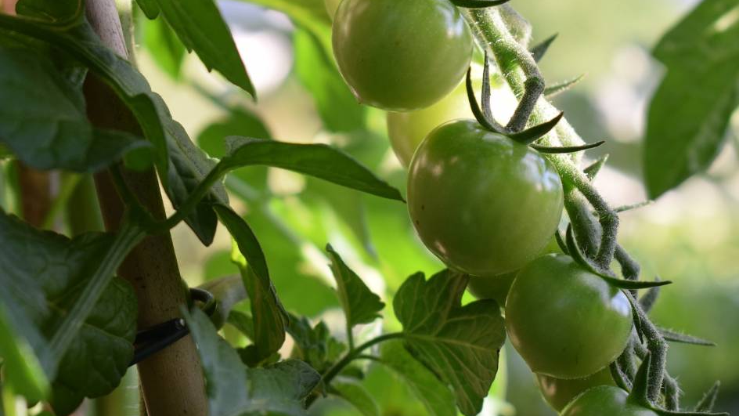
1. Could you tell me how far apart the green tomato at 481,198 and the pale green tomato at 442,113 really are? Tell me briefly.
I get 4.5 centimetres.
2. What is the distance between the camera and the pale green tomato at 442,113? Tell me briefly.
About 27.8 centimetres from the camera.
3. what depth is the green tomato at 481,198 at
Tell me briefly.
23.7 centimetres.
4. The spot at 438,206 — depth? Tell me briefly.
It's about 23.9 centimetres away.
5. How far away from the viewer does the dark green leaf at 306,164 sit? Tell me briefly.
The camera is 23.9 centimetres from the dark green leaf at 306,164.
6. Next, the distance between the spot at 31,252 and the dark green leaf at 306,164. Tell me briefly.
About 4.7 centimetres.
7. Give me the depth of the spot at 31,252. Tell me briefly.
Depth: 22.2 centimetres.
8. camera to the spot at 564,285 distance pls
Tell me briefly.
Estimated at 24.3 centimetres.
